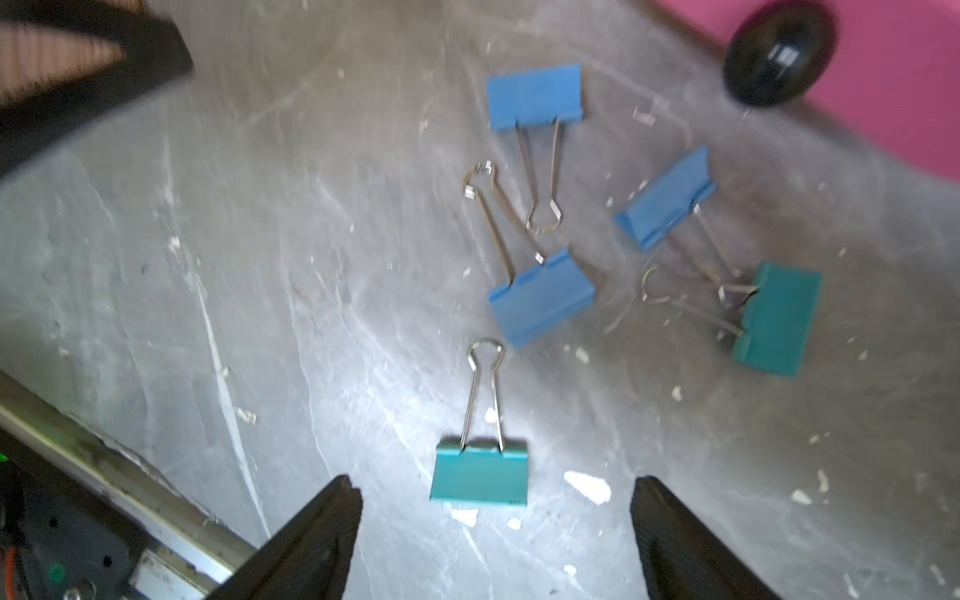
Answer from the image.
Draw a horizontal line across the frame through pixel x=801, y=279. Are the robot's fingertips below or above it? below
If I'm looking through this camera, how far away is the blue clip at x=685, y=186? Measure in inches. 7.1 inches
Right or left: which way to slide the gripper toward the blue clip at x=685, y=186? right
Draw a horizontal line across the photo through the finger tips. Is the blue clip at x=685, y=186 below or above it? above
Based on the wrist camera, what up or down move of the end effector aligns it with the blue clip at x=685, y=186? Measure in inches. up 2.3 inches
